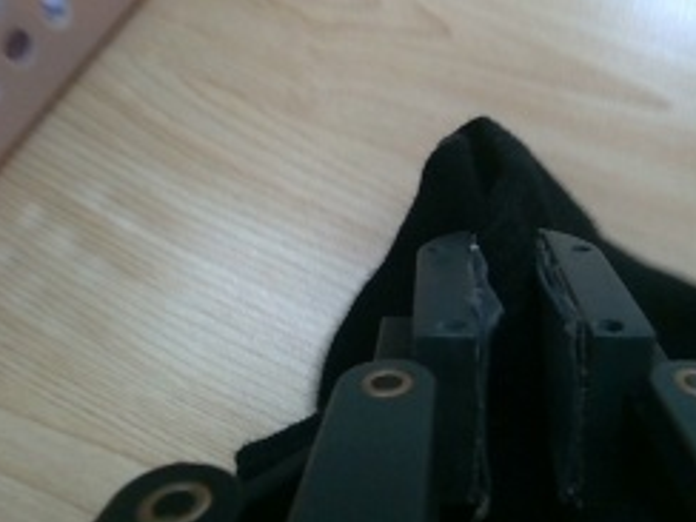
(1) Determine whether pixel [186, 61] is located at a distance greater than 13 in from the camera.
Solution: No
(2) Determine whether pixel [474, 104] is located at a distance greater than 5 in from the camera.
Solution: Yes
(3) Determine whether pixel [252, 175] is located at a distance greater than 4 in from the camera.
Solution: Yes
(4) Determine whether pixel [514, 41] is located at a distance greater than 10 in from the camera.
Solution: No
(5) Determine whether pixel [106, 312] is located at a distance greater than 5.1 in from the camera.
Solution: Yes
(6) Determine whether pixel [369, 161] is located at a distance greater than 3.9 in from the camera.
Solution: Yes
